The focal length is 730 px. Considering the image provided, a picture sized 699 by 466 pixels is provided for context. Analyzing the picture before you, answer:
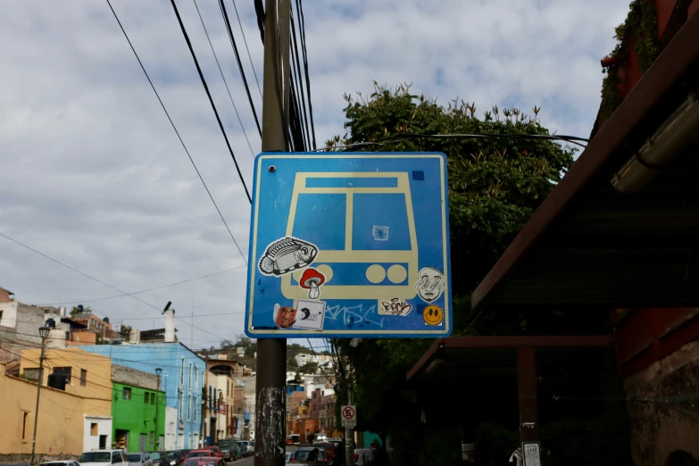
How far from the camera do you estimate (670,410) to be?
9391 mm

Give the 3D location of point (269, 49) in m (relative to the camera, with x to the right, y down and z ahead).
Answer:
(-0.62, -1.41, 5.56)

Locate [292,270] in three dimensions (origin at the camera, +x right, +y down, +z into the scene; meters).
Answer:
(-0.36, 0.23, 4.51)

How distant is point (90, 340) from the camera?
214ft

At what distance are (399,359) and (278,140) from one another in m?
11.7

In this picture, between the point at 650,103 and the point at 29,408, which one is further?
the point at 29,408

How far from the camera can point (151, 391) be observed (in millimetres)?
55906

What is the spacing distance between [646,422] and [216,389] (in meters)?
72.3

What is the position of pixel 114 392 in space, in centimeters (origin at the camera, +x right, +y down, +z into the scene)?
(-1554, 1054, 4803)

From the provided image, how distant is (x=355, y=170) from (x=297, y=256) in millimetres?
712

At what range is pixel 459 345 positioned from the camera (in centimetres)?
1040

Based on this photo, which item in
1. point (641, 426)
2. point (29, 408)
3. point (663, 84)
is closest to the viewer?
point (663, 84)

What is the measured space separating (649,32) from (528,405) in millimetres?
5408

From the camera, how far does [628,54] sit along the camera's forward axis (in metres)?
11.2

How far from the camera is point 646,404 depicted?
34.1 ft

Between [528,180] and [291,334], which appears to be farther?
[528,180]

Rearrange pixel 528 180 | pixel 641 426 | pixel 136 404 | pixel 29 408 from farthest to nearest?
pixel 136 404
pixel 29 408
pixel 528 180
pixel 641 426

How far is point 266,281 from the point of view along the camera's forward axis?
4508 millimetres

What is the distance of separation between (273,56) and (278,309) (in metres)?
2.12

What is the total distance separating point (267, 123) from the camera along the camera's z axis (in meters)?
5.27

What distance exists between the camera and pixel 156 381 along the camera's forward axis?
5747 cm

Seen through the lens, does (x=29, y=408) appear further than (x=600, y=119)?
Yes

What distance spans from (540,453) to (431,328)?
7.11 meters
